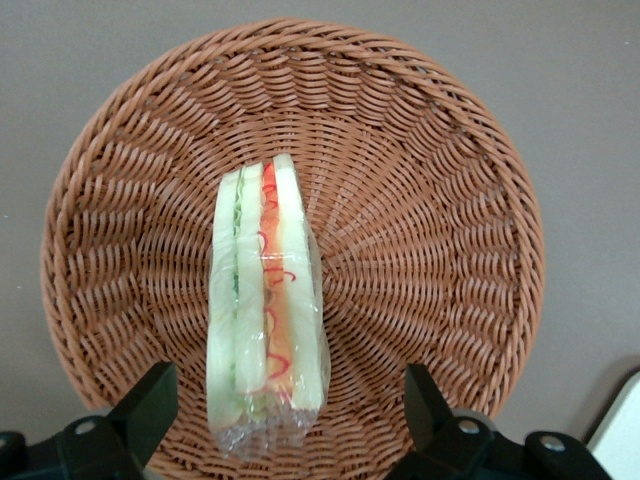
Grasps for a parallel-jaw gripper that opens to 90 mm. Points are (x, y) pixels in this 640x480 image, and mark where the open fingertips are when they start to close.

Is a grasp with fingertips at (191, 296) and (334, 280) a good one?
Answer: Yes

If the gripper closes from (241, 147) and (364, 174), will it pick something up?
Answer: No

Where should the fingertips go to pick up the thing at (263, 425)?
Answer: [[198, 330], [335, 314]]

